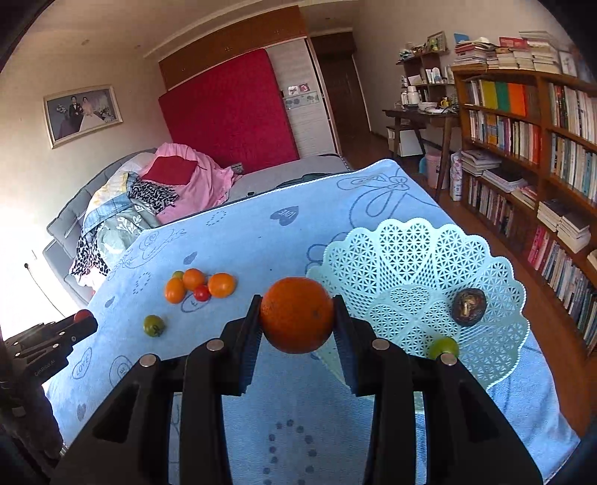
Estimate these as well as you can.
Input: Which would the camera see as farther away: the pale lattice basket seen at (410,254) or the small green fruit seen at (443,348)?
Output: Probably the pale lattice basket.
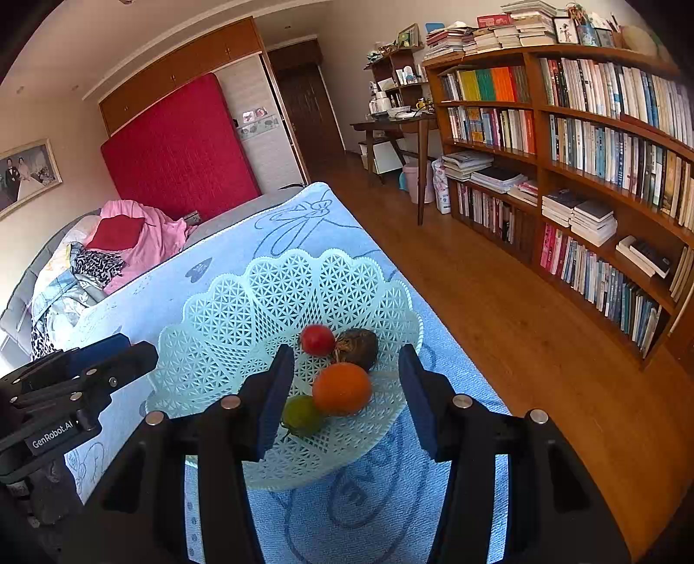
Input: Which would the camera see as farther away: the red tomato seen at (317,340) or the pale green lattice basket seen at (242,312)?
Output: Probably the pale green lattice basket.
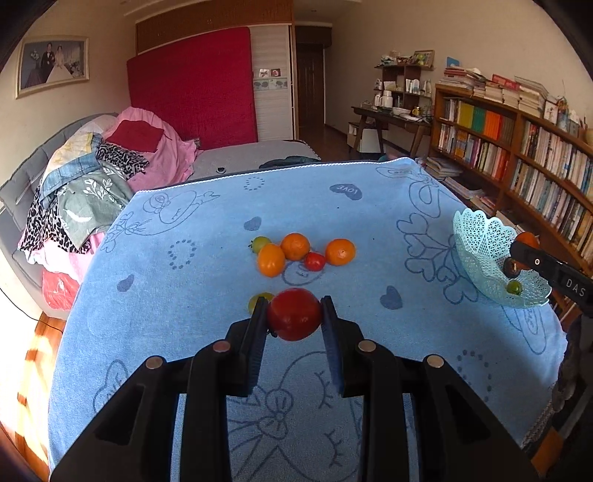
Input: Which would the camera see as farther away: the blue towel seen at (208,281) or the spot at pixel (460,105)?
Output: Probably the spot at pixel (460,105).
